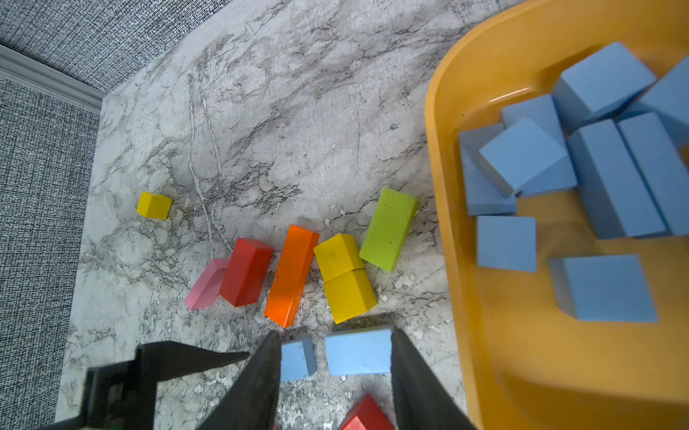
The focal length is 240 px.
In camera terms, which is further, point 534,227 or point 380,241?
point 380,241

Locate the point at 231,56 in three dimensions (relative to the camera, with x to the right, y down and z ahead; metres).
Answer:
(-0.158, -0.217, 0.368)

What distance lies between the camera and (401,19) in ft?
0.806

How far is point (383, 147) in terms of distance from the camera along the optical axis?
0.760 ft

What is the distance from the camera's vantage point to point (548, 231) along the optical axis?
0.163 m

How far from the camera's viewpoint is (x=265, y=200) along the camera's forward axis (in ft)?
0.950

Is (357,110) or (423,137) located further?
(357,110)

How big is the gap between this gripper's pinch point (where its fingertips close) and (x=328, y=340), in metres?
0.127

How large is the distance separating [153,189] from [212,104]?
17.2 centimetres

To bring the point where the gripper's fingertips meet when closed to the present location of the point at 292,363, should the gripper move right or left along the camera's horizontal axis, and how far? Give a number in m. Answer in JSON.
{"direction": "left", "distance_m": 0.040}

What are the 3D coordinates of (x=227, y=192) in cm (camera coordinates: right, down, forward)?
(-14.5, -1.9, 32.3)

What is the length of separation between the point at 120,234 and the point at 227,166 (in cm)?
27.8

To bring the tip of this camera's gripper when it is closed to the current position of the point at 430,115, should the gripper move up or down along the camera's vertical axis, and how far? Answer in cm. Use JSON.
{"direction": "up", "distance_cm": 10.4}

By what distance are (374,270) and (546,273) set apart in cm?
11.9

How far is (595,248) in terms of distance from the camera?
5.96 inches

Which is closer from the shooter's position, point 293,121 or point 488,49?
point 488,49

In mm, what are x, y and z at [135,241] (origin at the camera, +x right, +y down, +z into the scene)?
(-337, 52, 406)

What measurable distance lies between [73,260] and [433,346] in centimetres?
75.9

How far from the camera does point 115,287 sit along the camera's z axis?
41.2 cm

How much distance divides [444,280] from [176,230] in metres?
0.367

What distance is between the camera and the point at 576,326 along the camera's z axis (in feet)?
0.492

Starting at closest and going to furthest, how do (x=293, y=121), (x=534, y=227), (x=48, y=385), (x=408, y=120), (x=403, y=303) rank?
(x=534, y=227), (x=403, y=303), (x=408, y=120), (x=293, y=121), (x=48, y=385)

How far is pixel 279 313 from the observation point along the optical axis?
237 millimetres

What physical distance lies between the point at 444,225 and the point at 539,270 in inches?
3.42

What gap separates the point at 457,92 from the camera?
17.3 cm

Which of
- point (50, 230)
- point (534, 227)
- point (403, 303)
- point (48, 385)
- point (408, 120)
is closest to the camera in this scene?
point (534, 227)

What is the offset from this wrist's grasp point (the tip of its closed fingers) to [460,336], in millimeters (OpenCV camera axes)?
(63, 10, 27)
